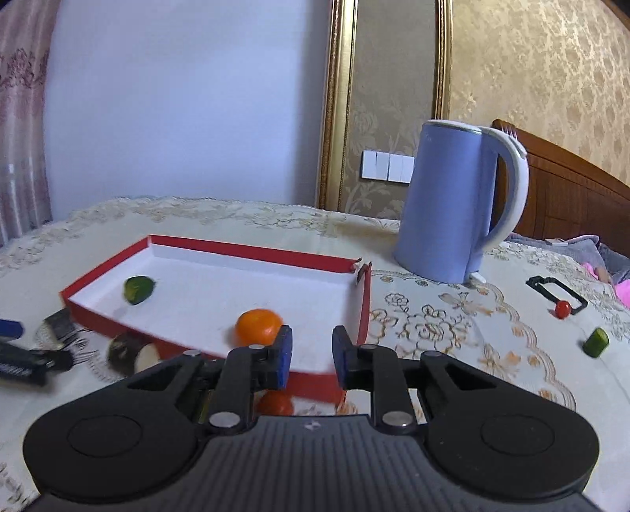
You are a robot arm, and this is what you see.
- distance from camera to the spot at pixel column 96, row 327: 0.235 m
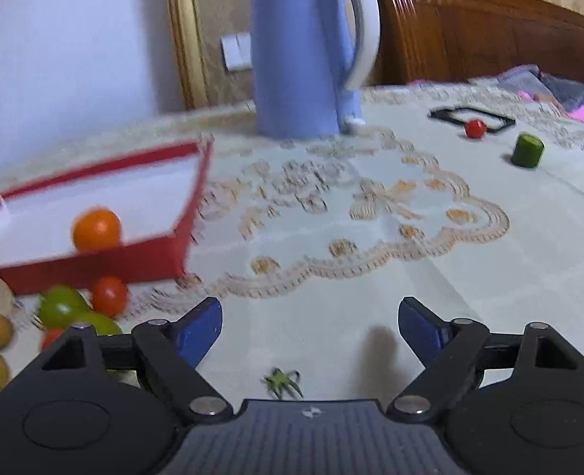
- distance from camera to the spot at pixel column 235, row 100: 0.915 m
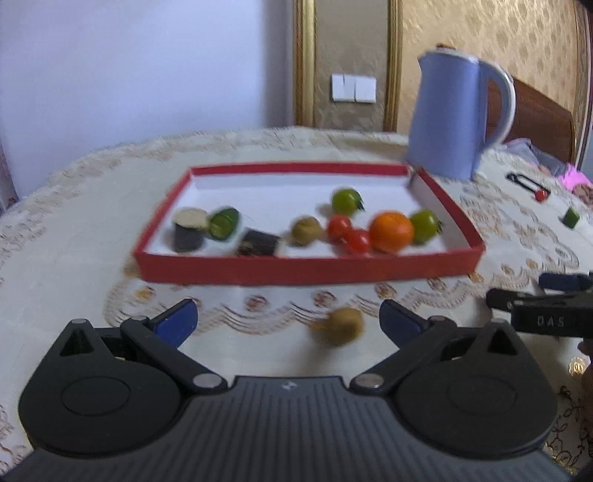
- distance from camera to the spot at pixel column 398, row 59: 0.806 m
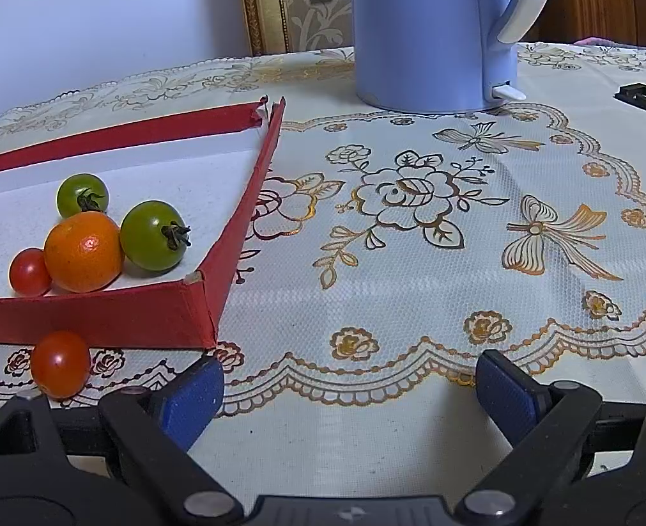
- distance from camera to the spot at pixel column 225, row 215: 0.267 m
